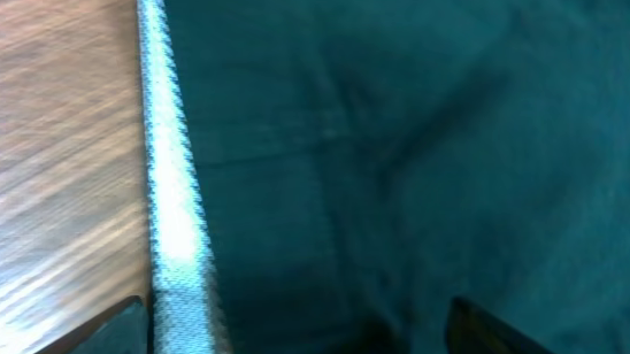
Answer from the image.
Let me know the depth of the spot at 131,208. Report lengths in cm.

10.3 centimetres

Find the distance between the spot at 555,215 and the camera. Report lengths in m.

0.147 metres

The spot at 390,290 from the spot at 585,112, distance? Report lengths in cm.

12.2 centimetres

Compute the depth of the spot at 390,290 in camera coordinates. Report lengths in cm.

11.8 centimetres

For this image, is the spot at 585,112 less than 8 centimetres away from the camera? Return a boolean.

False

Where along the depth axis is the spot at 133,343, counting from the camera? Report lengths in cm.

8.5 centimetres

